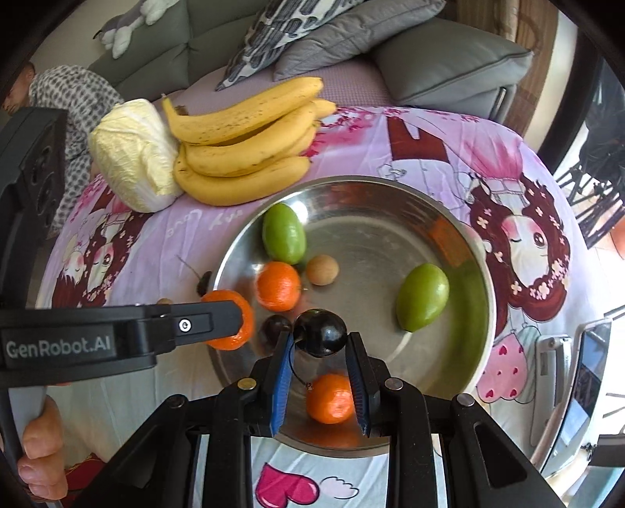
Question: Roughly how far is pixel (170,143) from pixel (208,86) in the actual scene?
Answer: approx 0.46 m

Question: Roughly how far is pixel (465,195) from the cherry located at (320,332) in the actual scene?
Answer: approx 0.24 m

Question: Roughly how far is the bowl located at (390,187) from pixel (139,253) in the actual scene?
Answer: approx 0.32 m

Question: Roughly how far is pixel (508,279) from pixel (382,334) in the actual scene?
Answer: approx 0.14 m

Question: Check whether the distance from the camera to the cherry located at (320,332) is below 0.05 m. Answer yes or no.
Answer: No.

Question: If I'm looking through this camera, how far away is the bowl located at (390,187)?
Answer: Depth: 0.21 m.

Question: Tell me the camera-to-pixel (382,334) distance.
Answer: About 0.19 m.

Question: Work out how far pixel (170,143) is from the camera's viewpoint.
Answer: Close to 0.22 m.

